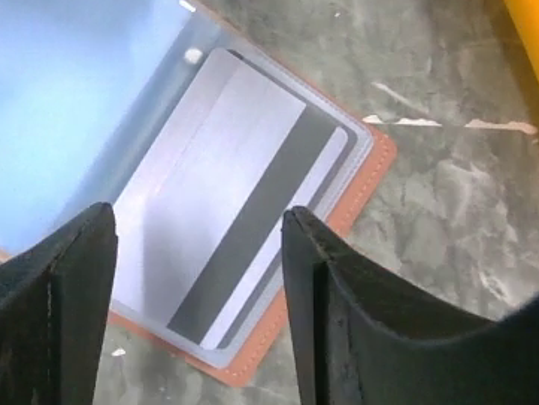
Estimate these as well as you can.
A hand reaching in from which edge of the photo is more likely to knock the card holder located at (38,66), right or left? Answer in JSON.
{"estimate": "left"}

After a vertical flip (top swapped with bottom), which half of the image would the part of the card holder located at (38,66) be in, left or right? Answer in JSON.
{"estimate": "left"}

